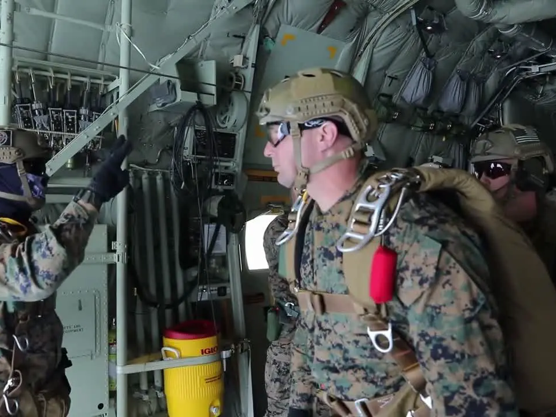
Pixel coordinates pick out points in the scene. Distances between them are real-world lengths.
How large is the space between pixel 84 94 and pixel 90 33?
0.46 meters

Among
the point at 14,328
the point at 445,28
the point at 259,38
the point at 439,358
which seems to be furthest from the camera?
the point at 445,28

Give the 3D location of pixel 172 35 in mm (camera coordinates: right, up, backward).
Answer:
(-867, 1429, -4008)

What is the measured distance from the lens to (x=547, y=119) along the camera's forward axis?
24.2 ft

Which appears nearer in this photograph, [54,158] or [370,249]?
[370,249]

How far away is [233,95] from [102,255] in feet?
5.61

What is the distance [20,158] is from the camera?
2193 millimetres

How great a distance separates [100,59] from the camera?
388cm

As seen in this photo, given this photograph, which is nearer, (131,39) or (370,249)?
(370,249)

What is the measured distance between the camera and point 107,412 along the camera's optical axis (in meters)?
3.55

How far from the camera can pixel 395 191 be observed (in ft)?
4.80

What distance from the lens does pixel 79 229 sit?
2.04 meters

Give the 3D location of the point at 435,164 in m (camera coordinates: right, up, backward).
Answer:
(0.71, 0.20, -2.24)

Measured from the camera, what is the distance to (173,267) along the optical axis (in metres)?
4.24

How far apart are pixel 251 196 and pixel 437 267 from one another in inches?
138

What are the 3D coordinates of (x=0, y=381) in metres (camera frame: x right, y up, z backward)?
(-1.18, -0.74, -2.04)

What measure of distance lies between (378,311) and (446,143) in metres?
5.60

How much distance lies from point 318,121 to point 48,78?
2792 millimetres

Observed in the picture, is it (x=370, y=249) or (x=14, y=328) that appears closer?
(x=370, y=249)

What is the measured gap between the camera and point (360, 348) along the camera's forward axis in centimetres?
151

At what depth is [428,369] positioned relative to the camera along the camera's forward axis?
1.34 metres

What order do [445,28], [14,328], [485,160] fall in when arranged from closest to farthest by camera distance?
[14,328]
[485,160]
[445,28]

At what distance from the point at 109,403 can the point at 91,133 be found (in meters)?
2.03
